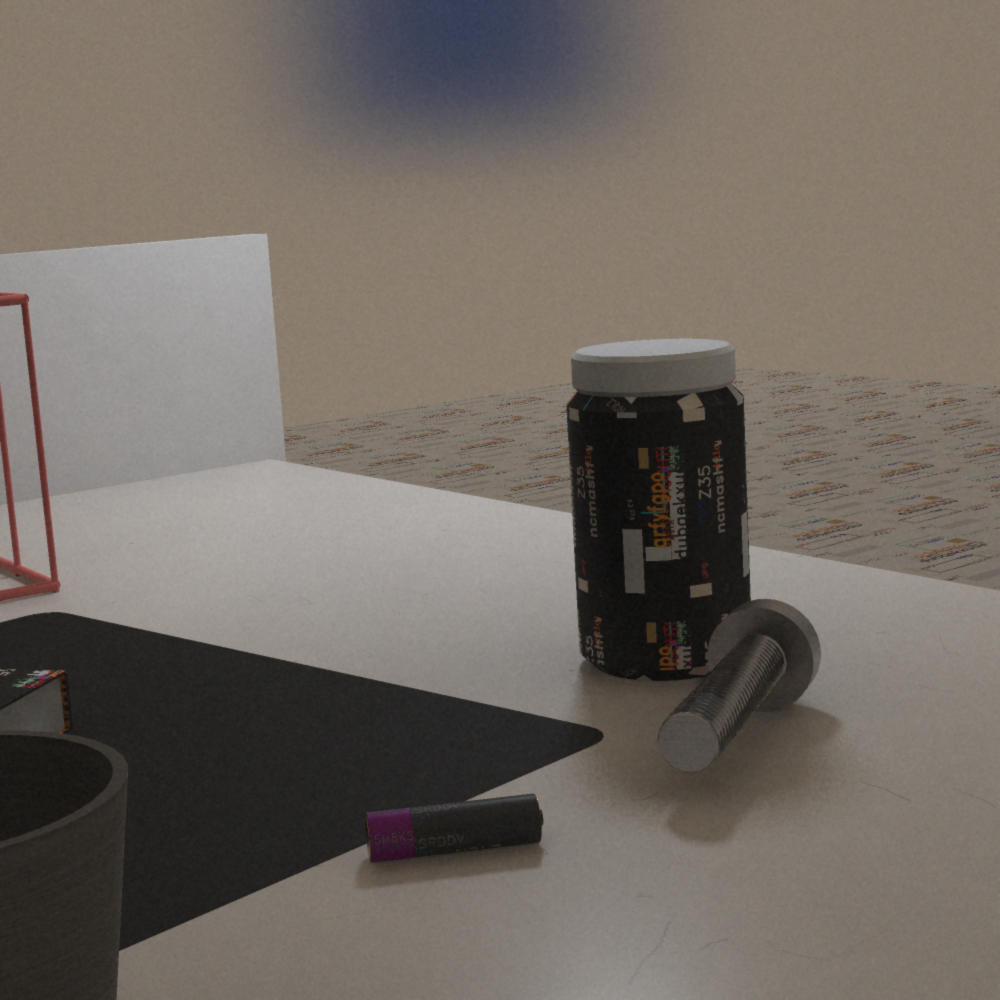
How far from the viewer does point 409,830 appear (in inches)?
19.90

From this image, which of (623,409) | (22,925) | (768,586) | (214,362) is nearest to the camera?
(22,925)

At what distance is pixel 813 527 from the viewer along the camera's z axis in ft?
12.455

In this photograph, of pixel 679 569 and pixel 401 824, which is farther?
pixel 679 569

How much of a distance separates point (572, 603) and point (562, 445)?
14.155 ft

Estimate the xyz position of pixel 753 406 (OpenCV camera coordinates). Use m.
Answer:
(0.809, -0.298, 5.649)

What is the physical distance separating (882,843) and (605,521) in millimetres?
195

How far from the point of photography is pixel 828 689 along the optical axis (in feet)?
2.124

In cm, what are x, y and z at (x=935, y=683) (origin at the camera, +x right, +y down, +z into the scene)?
(15.9, 6.7, 64.7)

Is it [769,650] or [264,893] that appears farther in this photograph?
[769,650]

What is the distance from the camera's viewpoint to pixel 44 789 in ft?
1.243

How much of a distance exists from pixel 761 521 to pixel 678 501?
129.09 inches

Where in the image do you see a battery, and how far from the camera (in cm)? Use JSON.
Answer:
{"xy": [453, 827], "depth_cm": 50.7}

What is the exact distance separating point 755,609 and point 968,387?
537.4 centimetres

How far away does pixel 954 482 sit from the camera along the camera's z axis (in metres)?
4.198

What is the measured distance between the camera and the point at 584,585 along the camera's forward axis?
67.8 cm

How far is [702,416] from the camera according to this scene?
0.649 metres

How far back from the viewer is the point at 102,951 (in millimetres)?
343
